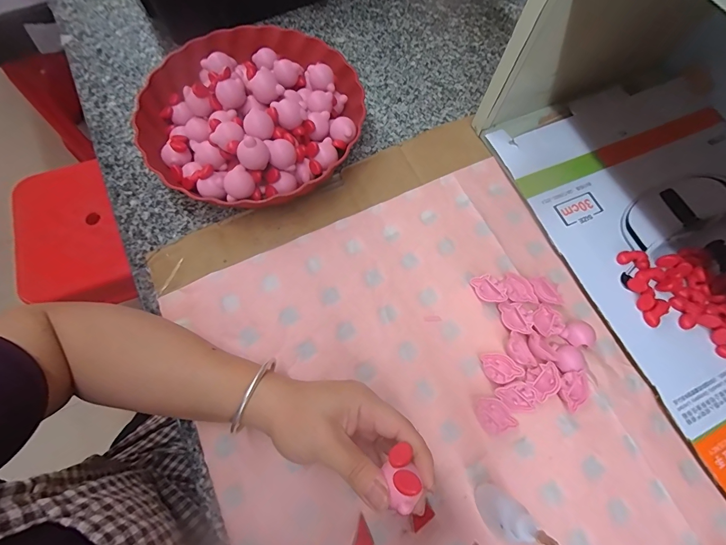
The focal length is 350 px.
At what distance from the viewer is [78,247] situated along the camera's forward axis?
661 mm

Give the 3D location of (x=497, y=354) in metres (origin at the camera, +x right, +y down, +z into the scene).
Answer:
(0.128, 0.078, 0.331)

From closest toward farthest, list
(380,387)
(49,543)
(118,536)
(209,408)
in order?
1. (49,543)
2. (118,536)
3. (209,408)
4. (380,387)

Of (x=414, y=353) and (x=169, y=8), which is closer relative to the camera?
(x=414, y=353)

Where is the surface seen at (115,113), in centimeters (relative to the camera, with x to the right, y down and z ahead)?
(-30.3, -19.4, 42.5)

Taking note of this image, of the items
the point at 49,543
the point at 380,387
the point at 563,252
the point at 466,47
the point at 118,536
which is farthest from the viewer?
the point at 466,47

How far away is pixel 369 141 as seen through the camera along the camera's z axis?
1.395 feet

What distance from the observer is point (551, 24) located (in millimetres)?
300

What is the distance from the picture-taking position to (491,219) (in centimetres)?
38.3

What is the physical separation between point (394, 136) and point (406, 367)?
0.911 ft

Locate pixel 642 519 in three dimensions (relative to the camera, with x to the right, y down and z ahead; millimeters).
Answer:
(236, 209, 295)

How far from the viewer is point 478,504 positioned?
294 millimetres

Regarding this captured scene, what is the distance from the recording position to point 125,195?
1.273 feet

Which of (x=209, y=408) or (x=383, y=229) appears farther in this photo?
(x=383, y=229)

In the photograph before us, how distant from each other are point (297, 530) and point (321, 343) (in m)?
0.149

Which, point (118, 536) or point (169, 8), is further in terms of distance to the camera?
point (169, 8)

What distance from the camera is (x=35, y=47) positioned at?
0.765 meters

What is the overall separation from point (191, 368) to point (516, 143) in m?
0.402

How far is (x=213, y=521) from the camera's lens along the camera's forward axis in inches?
11.51

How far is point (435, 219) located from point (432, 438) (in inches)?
8.64

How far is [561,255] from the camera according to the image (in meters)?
0.363

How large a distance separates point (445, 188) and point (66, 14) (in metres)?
0.569

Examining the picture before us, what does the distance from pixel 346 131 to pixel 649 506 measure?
441 mm
